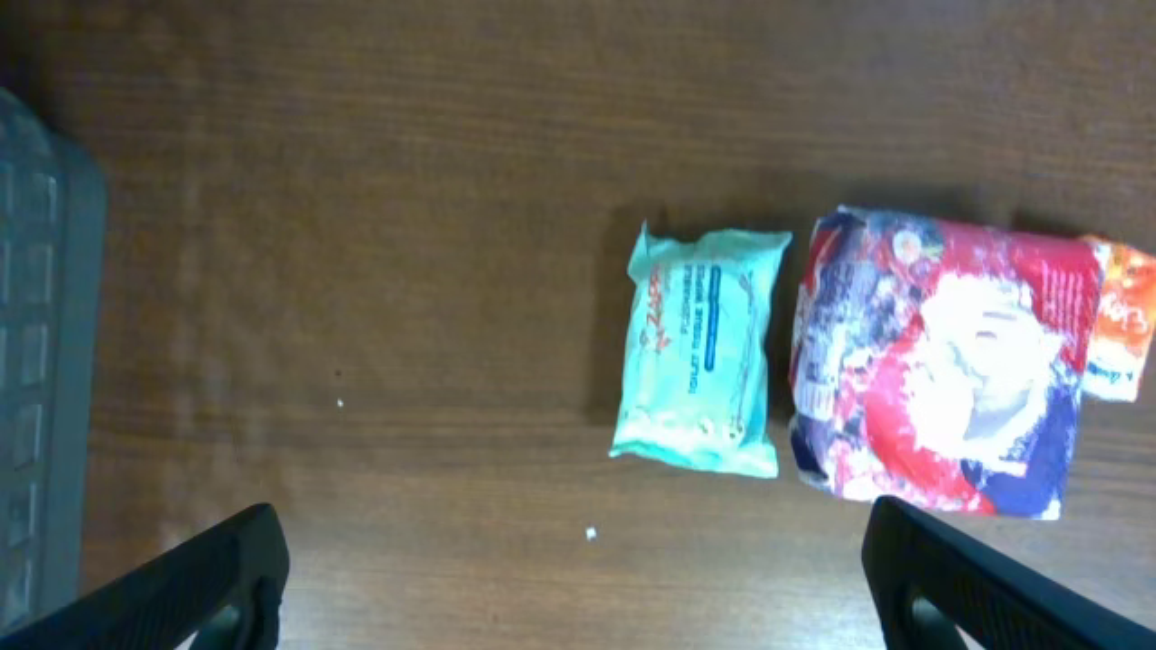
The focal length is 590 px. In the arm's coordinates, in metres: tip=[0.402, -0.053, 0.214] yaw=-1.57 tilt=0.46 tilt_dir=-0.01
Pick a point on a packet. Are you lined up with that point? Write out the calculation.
Packet: pixel (1122, 336)
Where the gripper would land: (575, 390)
Error right in the image: about 0.273 m
Error up in the image: about 0.034 m
Image right, in the arm's axes = (cos(yaw), sin(yaw)) = (cos(-1.57), sin(-1.57)) = (0.001, -1.000)
Image up, in the arm's axes = (-sin(yaw), cos(yaw)) = (1.000, 0.001)
Move = error right * image right + error up * image up = 0.273 * (0.001, -1.000) + 0.034 * (1.000, 0.001) = (0.034, -0.273) m
Goal = tip + move = (0.402, -0.053) + (0.034, -0.273) = (0.436, -0.326) m
Distance to move = sqrt(0.034^2 + (-0.273)^2) = 0.275 m
Lined up (within 0.02 m)? 0.275 >= 0.02, so no
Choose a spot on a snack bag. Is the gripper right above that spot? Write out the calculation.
Snack bag: pixel (692, 414)
Where the gripper would land: (575, 390)
Error right in the image: about 0.056 m
Error up in the image: about -0.006 m
Image right, in the arm's axes = (cos(yaw), sin(yaw)) = (cos(-1.57), sin(-1.57)) = (0.001, -1.000)
Image up, in the arm's axes = (-sin(yaw), cos(yaw)) = (1.000, 0.001)
Move = error right * image right + error up * image up = 0.056 * (0.001, -1.000) + (-0.006) * (1.000, 0.001) = (-0.006, -0.056) m
Goal = tip + move = (0.402, -0.053) + (-0.006, -0.056) = (0.396, -0.109) m
Distance to move = sqrt((-0.006)^2 + (-0.056)^2) = 0.056 m
Lined up (within 0.02 m)? 0.056 >= 0.02, so no
